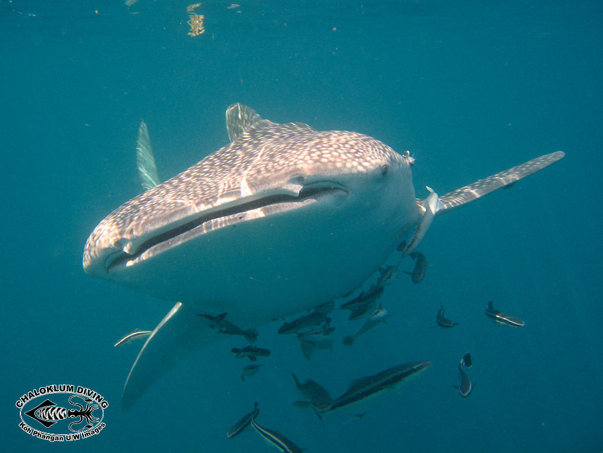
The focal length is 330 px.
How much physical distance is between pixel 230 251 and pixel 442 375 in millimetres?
15857

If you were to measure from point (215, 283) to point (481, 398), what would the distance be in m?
17.3

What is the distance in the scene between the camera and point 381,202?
275 cm

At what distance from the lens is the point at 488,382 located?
15.9 m

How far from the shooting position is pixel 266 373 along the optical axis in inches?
544

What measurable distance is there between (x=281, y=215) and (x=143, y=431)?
1720 centimetres

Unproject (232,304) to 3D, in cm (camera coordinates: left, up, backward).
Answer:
(75, -84, -356)

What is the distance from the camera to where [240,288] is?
310 centimetres

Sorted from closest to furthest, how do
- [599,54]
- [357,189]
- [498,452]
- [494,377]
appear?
[357,189] → [498,452] → [494,377] → [599,54]

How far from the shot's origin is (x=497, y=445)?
14.0m

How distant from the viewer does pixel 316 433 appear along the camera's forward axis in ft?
44.0

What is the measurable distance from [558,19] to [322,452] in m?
36.6

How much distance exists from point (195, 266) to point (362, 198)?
1328 millimetres

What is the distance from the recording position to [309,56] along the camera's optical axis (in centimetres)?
4325

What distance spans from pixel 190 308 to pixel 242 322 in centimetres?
70

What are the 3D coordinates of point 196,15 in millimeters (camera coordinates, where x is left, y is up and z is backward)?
(6791, 13601, -21219)

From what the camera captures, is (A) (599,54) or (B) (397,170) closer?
(B) (397,170)

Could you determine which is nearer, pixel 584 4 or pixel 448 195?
pixel 448 195

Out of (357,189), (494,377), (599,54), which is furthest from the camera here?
(599,54)

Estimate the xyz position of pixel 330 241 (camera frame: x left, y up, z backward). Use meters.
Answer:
(-0.24, -0.12, -2.70)

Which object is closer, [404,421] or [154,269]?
[154,269]

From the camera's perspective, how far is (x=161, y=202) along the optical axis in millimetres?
2398

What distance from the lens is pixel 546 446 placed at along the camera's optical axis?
578 inches
